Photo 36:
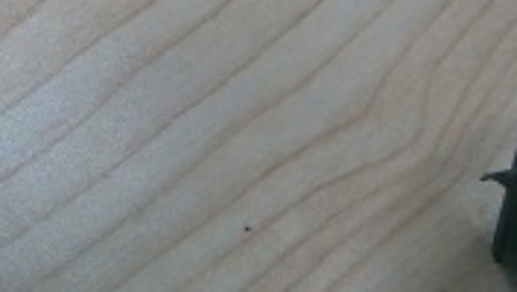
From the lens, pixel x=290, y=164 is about 103mm away.
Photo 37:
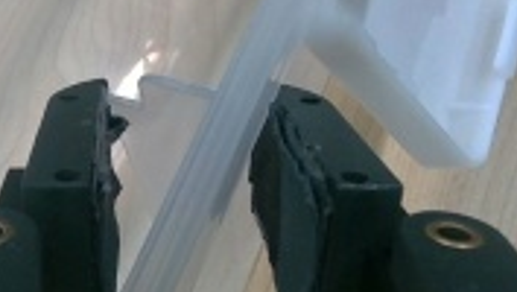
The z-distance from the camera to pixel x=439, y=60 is 138mm.
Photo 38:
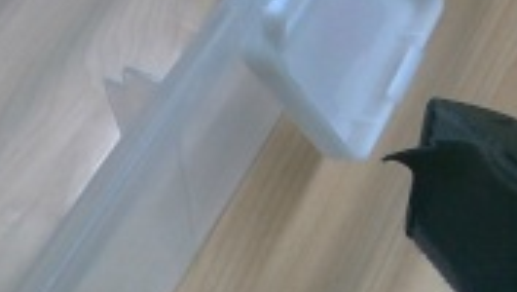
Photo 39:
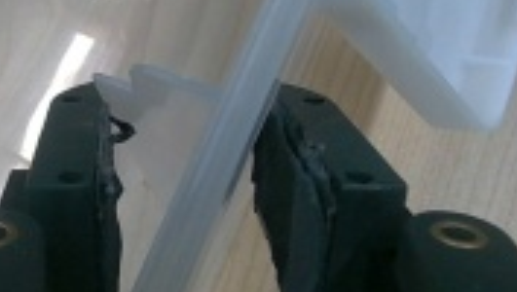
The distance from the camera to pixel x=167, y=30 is 188mm.
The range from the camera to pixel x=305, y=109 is 102mm.
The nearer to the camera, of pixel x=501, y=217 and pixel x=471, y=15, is pixel x=471, y=15.
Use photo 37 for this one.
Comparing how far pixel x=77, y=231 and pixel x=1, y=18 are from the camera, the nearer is pixel x=77, y=231.
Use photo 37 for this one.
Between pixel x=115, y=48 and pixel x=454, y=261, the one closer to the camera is pixel x=454, y=261.
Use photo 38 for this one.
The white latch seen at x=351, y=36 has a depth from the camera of 193mm.
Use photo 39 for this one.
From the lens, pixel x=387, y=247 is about 83mm away.
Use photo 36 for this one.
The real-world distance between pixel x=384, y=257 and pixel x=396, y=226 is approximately 6mm.
